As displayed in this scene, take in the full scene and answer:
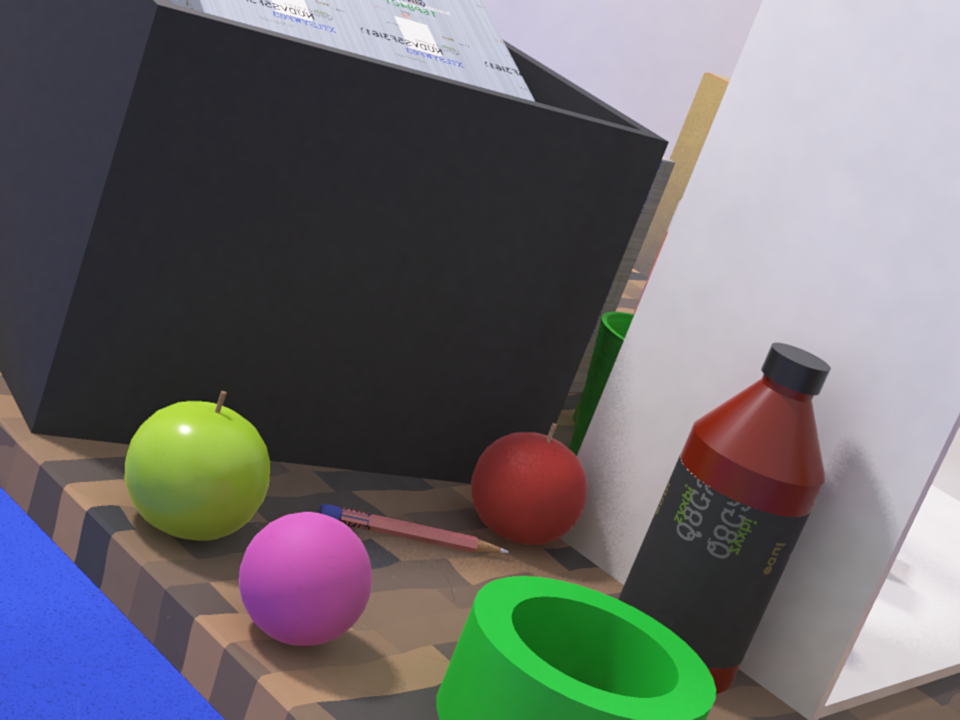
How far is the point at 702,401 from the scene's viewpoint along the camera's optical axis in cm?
87.0

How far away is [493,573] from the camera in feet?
2.816

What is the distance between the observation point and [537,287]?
920mm

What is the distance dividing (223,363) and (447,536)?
14.5 centimetres

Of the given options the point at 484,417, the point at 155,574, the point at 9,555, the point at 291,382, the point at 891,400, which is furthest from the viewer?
the point at 9,555

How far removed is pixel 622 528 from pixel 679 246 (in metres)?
0.155

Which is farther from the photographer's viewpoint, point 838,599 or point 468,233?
point 468,233

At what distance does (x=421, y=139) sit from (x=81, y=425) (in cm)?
22.2

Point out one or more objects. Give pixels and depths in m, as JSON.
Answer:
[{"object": "ball", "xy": [305, 579], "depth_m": 0.689}]

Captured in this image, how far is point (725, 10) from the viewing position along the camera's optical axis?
3.207 meters

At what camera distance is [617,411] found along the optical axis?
2.972ft

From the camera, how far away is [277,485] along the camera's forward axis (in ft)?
2.837

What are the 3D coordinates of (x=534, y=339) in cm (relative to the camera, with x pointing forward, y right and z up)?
(93.5, 3.0, 1.1)

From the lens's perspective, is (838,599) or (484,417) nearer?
(838,599)

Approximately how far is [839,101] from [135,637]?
5.513 ft

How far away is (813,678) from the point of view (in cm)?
82.8

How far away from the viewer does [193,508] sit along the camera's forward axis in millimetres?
744

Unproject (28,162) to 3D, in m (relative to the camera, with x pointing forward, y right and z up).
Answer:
(0.883, -0.238, 0.104)
